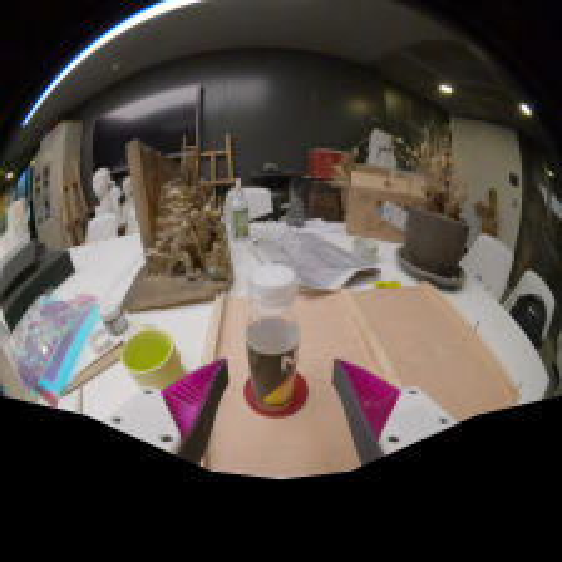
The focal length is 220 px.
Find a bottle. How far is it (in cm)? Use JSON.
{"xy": [272, 329], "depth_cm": 18.2}
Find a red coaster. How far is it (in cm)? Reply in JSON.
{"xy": [302, 390], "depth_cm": 28.1}
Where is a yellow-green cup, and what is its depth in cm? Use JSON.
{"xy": [149, 355], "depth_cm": 26.3}
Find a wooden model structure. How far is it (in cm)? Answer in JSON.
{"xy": [184, 239], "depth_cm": 45.4}
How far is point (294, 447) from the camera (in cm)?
20.5
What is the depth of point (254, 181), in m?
2.204
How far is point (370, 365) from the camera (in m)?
0.318
